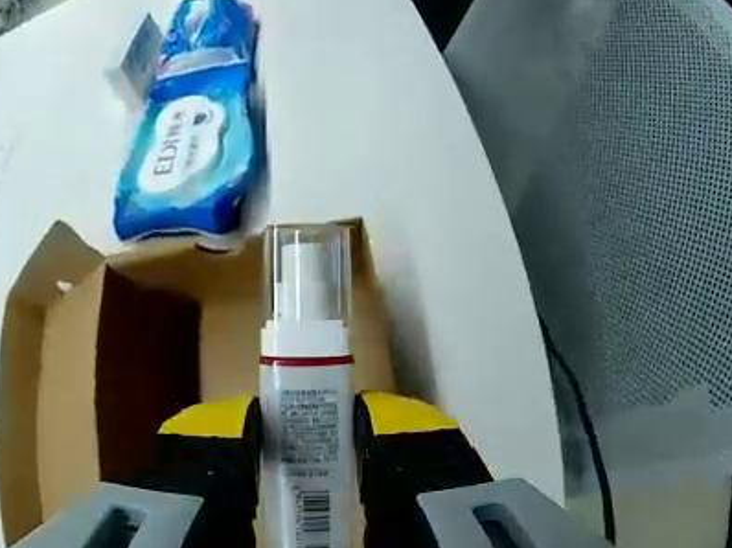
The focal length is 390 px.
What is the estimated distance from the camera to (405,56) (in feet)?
1.196

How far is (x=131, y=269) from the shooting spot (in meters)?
0.194

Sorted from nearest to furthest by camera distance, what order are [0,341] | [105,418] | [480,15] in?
[105,418] → [0,341] → [480,15]

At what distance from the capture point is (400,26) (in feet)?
1.263

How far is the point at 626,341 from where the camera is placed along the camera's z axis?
0.218m

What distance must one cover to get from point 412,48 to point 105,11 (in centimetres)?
55.1

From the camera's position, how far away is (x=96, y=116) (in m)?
0.347

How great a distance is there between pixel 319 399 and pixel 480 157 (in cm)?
27.5

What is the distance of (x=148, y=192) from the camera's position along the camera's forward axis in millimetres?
267

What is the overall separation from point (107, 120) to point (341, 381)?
1.383ft

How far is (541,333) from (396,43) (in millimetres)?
329

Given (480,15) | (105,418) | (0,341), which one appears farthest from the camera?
(480,15)

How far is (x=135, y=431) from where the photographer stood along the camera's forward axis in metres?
0.183

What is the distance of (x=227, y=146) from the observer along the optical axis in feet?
0.937

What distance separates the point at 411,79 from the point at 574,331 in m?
0.276

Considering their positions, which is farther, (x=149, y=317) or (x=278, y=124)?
(x=278, y=124)

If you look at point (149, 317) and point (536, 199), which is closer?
point (149, 317)

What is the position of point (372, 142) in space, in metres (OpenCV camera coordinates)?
(0.007, -0.113, 0.323)

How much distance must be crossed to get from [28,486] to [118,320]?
196 millimetres

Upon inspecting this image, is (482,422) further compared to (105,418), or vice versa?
(482,422)

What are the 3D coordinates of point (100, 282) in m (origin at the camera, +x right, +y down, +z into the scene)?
(-0.149, 0.009, 0.183)

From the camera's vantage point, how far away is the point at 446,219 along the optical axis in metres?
0.296

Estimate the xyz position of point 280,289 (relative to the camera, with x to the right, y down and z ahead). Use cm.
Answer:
(-2.5, 0.5, 11.2)
